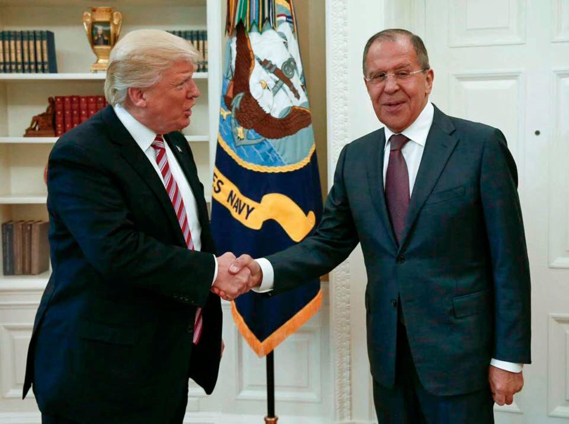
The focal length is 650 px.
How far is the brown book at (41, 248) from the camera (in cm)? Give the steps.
Edges: (40, 220), (40, 274)
Real size ≈ 28.5 cm
Size in pixels = 274 - 220 = 54 px
Distance from the camera = focal length × real size / size in pixels = 650 × 28.5 / 54 = 343.1 cm
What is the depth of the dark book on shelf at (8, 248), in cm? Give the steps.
Edges: (7, 221), (8, 275)
Real size ≈ 28.8 cm
Size in pixels = √((8 - 7)² + (275 - 221)²) = 54 px
Distance from the camera = focal length × real size / size in pixels = 650 × 28.8 / 54 = 346.7 cm
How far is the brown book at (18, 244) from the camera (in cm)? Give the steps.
Edges: (19, 220), (18, 275)
Real size ≈ 29.2 cm
Size in pixels = √((19 - 18)² + (275 - 220)²) = 55 px
Distance from the camera = focal length × real size / size in pixels = 650 × 29.2 / 55 = 345.1 cm
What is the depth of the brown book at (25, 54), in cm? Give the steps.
Edges: (24, 30), (26, 73)
Real size ≈ 21.7 cm
Size in pixels = √((26 - 24)² + (73 - 30)²) = 43 px
Distance from the camera = focal length × real size / size in pixels = 650 × 21.7 / 43 = 328.0 cm
